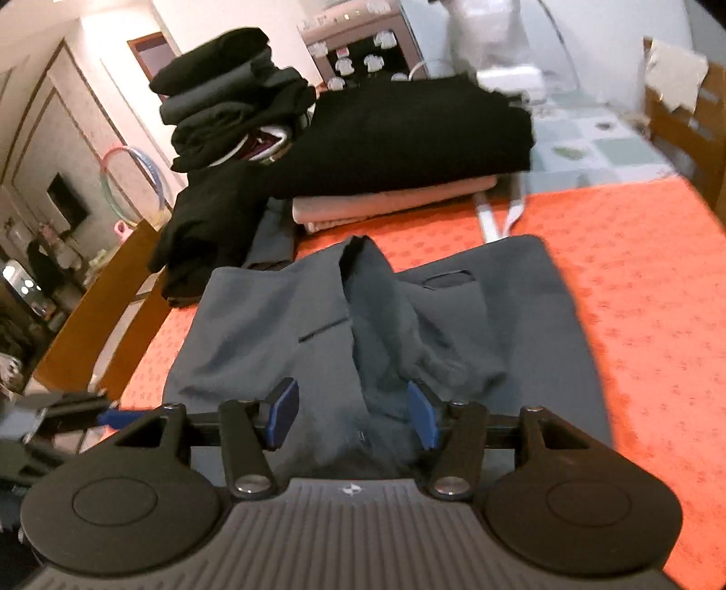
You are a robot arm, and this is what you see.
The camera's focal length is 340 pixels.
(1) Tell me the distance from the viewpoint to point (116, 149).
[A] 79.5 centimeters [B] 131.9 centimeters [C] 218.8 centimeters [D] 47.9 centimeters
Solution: [C]
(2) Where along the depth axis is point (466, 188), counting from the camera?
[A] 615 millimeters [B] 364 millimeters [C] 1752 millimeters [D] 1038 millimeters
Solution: [B]
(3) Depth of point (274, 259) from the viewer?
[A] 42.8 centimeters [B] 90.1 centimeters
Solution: [A]
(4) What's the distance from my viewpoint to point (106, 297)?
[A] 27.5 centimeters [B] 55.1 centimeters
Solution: [B]
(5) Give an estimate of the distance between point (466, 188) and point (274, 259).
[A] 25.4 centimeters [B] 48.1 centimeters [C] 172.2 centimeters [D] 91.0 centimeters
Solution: [A]
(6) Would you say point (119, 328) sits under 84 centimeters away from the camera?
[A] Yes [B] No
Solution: [A]
